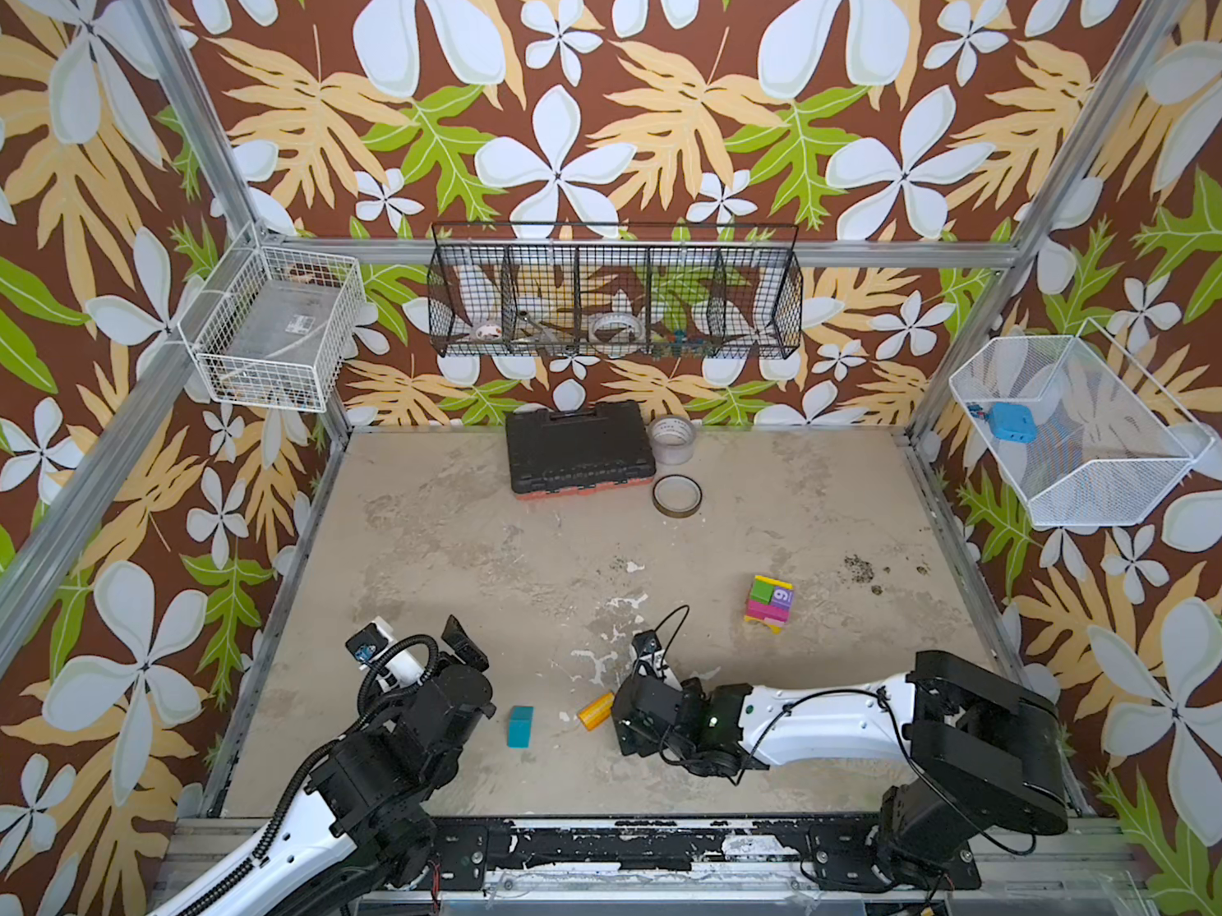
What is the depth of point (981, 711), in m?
0.49
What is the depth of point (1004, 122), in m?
0.82
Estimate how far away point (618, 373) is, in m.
1.16
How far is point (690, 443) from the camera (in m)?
1.17
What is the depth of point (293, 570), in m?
1.07
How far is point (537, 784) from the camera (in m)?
0.81
